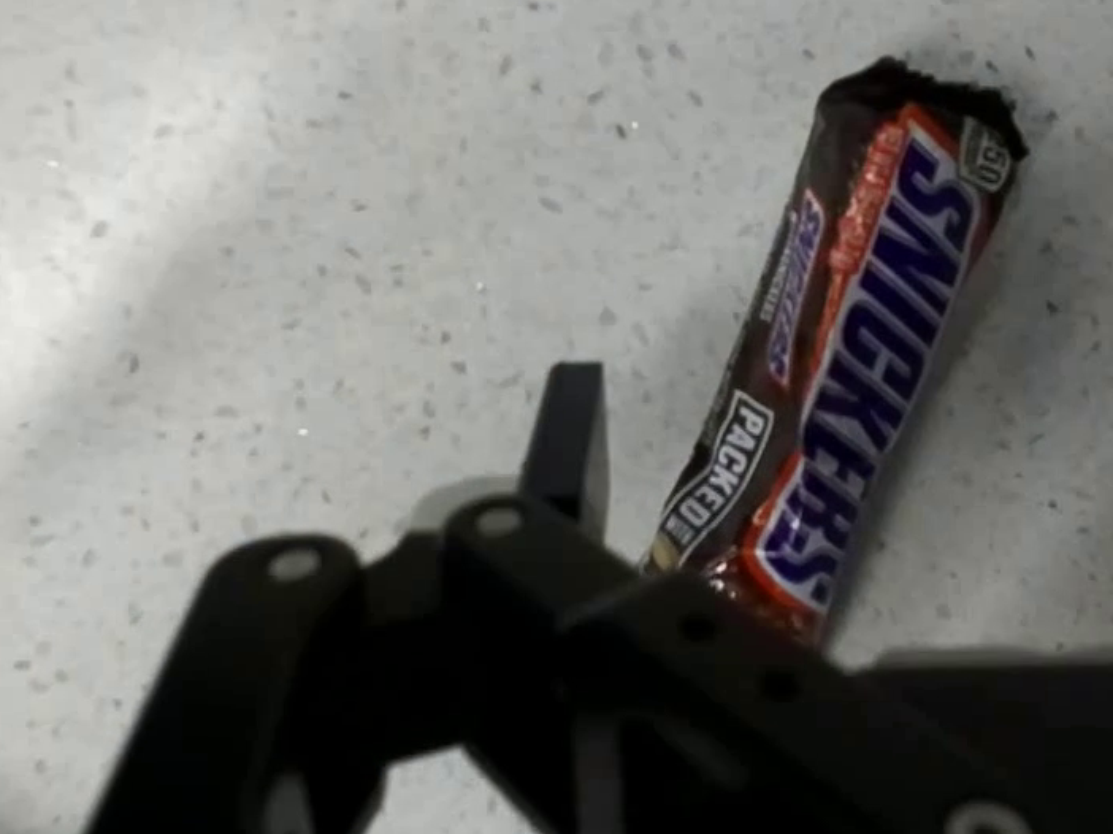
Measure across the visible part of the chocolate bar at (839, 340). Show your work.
Actual size ≈ 3.0 cm
Edge pixels: (753, 304), (925, 377)
Size in pixels = sqrt((925 - 753)^2 + (377 - 304)^2) = 187 px
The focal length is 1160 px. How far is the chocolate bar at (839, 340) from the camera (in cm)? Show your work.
Distance = focal length * actual size / size in pixels = 1160 * 3.0 / 187 = 18.6 cm
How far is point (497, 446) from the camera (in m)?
0.209
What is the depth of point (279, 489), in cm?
20.6
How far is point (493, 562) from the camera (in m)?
0.110
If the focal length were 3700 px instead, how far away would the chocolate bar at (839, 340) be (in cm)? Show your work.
Distance = focal length * actual size / size in pixels = 3700 * 3.0 / 187 = 59.4 cm
